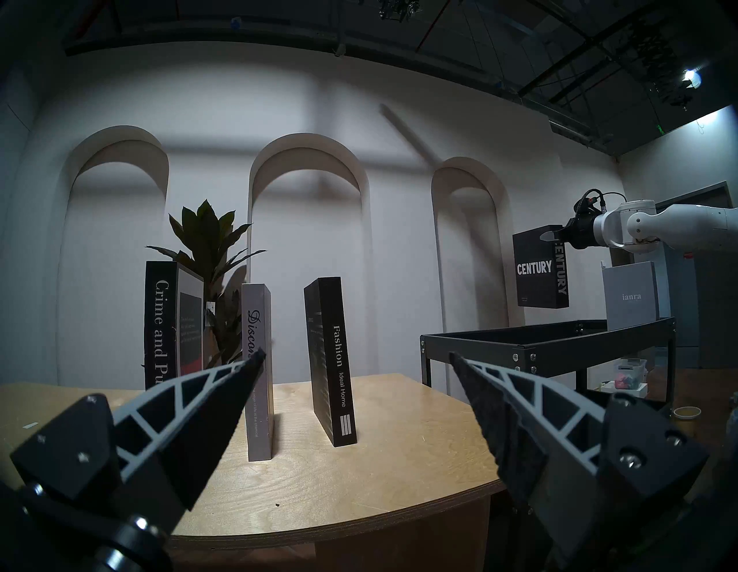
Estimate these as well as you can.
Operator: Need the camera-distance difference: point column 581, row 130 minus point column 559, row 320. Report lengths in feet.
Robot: 2.6
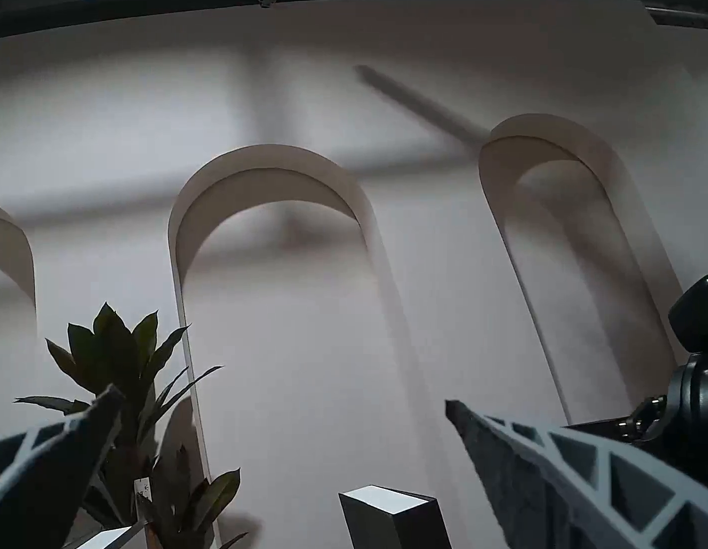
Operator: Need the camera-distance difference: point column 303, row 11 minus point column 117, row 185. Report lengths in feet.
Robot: 1.6
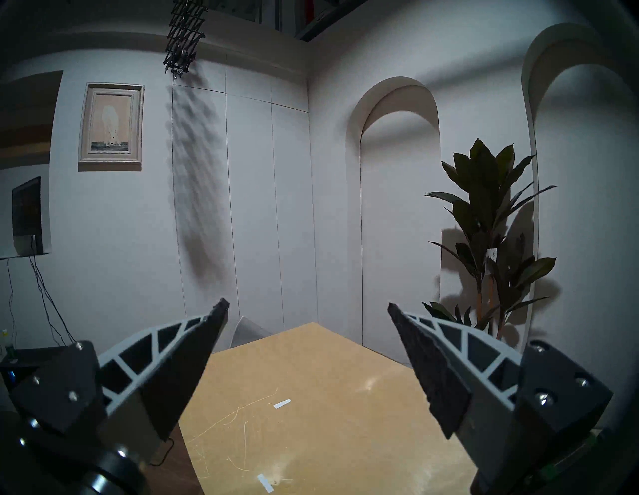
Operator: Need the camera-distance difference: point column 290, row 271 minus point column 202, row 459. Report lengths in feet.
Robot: 6.0
